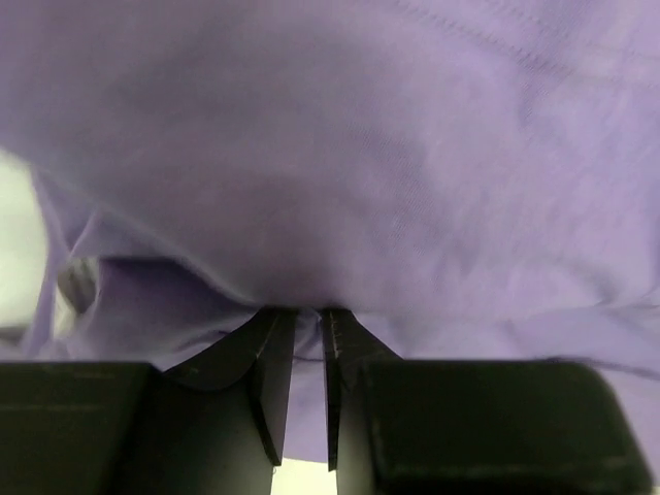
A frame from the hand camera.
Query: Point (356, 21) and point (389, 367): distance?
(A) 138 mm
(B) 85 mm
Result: (B)
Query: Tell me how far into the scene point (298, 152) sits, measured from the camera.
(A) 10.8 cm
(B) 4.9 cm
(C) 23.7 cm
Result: (A)
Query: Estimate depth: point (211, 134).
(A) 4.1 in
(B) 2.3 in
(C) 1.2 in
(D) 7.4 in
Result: (A)
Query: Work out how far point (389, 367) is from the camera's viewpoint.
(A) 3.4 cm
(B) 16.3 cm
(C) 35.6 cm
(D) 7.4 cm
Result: (A)
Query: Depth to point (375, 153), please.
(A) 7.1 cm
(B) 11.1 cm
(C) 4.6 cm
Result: (B)
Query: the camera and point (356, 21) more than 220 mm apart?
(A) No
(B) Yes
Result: (A)
